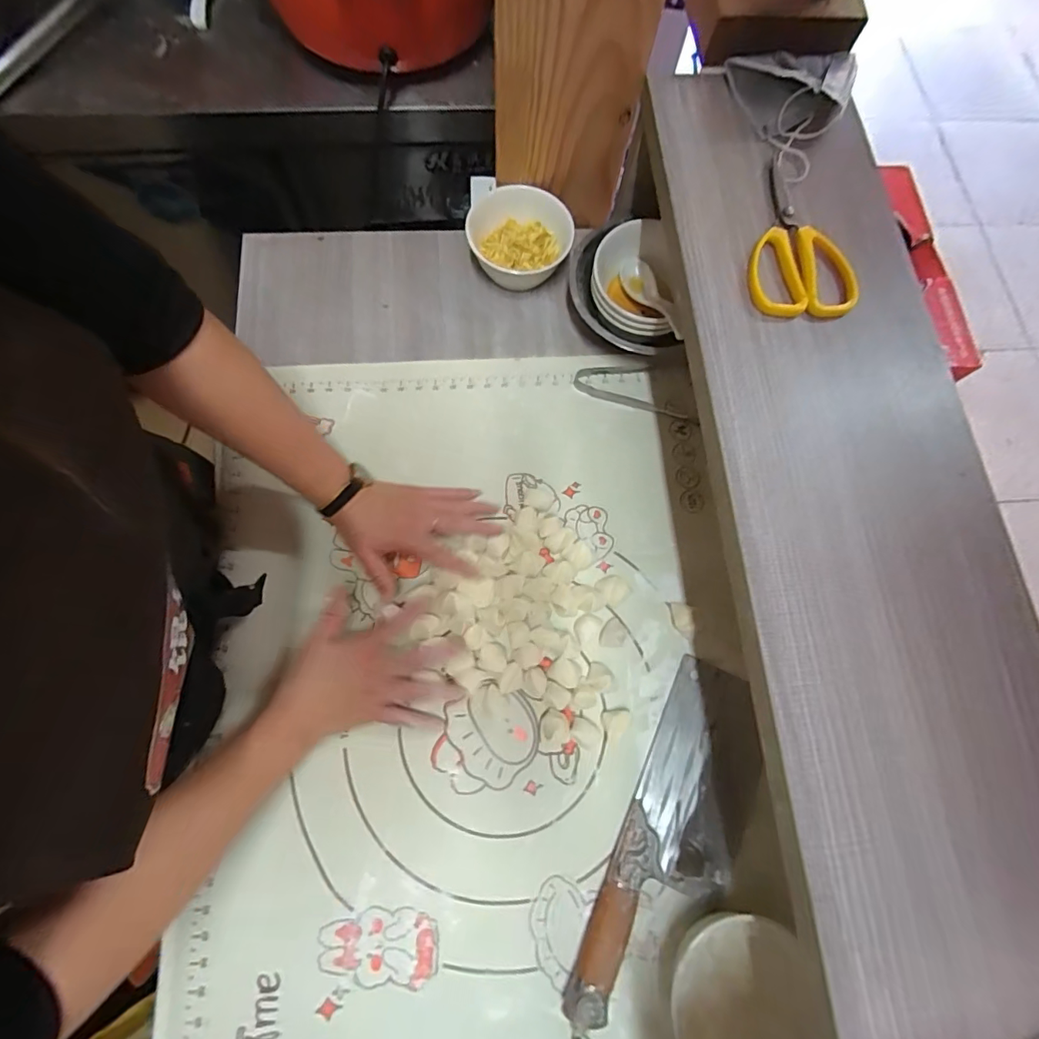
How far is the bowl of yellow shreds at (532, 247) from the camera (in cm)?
58.2
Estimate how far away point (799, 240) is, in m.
0.404
